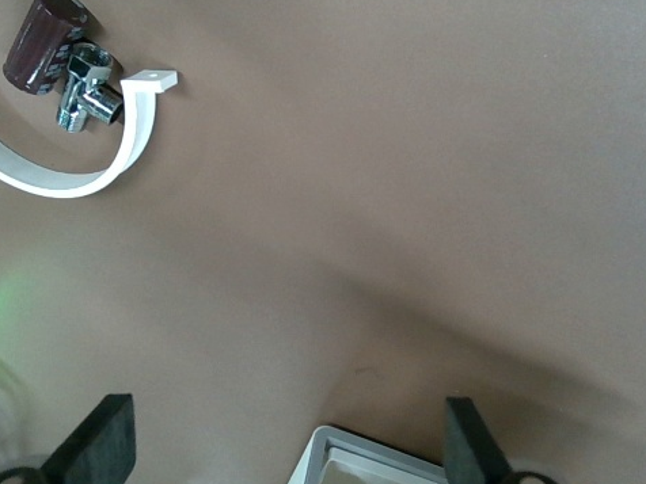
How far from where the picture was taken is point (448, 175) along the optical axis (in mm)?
326

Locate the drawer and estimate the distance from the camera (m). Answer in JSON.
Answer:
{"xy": [337, 472], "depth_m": 0.465}

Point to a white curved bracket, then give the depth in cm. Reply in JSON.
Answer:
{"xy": [33, 172], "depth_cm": 38.0}

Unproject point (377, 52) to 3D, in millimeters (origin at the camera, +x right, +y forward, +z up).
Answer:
(31, 293, 107)

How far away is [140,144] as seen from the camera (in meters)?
0.35

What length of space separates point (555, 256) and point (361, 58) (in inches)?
7.03

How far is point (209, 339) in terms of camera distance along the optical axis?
453 millimetres

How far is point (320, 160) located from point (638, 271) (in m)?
0.22

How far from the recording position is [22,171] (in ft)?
1.24

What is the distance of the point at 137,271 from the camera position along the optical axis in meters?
0.42

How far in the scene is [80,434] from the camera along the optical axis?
12.8cm

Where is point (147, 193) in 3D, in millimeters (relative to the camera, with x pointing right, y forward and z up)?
(-127, 379, 36)

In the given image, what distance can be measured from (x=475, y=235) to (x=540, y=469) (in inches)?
9.86

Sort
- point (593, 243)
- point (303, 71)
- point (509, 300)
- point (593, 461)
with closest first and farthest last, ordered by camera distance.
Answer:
1. point (303, 71)
2. point (593, 243)
3. point (509, 300)
4. point (593, 461)

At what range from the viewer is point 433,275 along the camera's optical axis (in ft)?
1.21

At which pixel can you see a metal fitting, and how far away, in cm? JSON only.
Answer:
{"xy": [86, 101], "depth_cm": 32.8}

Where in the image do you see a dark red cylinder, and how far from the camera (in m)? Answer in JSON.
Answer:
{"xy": [44, 39], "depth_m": 0.304}

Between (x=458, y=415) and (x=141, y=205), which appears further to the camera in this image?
(x=141, y=205)

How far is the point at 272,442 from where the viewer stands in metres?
0.52

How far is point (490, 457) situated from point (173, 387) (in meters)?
0.43

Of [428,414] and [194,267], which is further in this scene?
[428,414]
